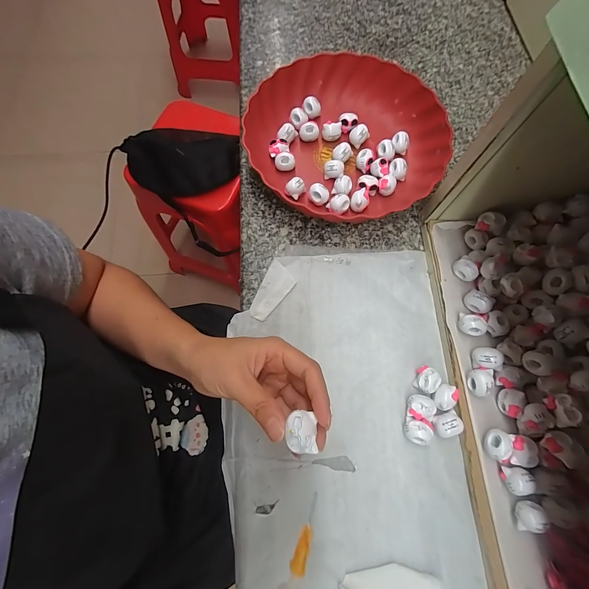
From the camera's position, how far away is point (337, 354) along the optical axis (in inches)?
11.73

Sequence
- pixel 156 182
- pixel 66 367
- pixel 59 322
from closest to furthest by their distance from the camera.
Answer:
pixel 66 367, pixel 59 322, pixel 156 182

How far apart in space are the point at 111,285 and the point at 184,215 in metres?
0.48

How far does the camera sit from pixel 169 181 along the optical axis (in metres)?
0.66

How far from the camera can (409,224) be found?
0.35 metres

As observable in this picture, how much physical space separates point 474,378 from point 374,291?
0.418 ft

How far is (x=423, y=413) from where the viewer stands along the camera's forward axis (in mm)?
268

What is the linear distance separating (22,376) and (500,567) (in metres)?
0.39

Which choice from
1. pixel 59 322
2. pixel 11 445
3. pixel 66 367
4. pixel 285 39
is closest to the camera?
pixel 11 445

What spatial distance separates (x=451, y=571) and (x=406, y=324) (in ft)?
0.71

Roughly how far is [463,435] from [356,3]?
67.4cm

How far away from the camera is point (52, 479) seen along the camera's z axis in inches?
6.80

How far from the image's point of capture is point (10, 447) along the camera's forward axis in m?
0.16

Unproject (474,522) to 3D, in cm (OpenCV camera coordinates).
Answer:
(16.1, 20.4, 25.1)

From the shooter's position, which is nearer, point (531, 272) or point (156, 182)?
point (531, 272)

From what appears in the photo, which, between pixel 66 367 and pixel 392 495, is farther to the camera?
pixel 392 495

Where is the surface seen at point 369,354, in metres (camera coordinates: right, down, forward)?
(0.079, 0.063, 0.298)

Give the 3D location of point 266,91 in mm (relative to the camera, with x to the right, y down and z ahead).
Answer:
(-36, -259, 364)

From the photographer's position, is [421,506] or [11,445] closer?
[11,445]

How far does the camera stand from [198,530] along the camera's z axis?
0.32 meters

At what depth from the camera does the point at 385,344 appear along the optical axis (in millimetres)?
303

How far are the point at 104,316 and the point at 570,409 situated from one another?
1.394ft

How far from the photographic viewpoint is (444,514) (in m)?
0.26
